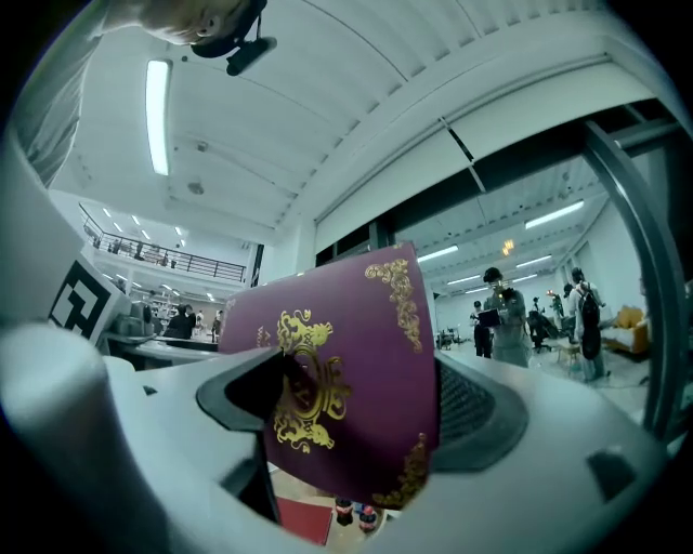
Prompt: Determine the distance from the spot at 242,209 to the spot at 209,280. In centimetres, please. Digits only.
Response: 591.1

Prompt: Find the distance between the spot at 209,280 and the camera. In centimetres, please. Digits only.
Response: 576.4

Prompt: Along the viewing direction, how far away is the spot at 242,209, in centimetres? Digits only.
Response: 213.8

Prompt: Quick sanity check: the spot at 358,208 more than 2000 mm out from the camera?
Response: no

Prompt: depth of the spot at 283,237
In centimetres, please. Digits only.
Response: 245.6

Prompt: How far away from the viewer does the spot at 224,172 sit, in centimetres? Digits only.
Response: 145.8

